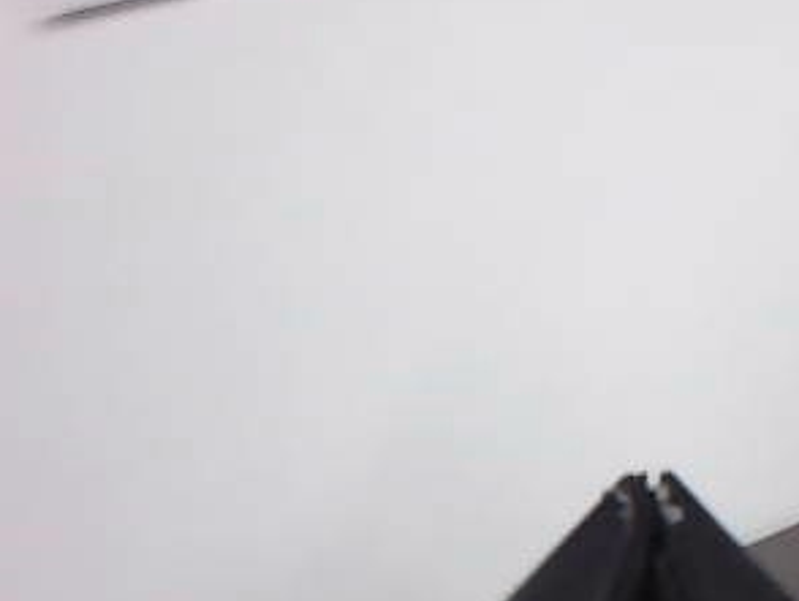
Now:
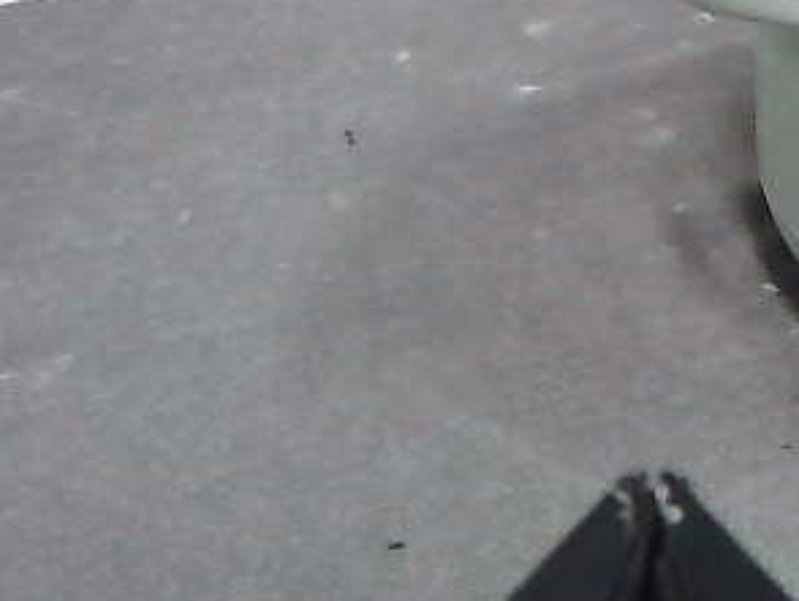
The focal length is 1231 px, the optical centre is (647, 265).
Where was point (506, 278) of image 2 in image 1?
out of view
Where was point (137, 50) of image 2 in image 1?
out of view
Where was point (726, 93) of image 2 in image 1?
out of view
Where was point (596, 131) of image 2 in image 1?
out of view
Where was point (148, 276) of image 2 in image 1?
out of view
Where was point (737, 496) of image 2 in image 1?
out of view
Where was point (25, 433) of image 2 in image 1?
out of view
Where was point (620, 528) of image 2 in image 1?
on the gripper
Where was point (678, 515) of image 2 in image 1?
on the gripper
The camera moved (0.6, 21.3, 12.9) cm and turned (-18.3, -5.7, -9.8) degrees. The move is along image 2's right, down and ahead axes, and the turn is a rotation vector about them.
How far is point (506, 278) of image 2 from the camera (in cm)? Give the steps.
Match in image 1: out of view, so can't triangulate
Depth by eye ~ 41.2 cm
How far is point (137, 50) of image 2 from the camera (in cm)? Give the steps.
Match in image 1: out of view, so can't triangulate
Depth by eye ~ 63.4 cm
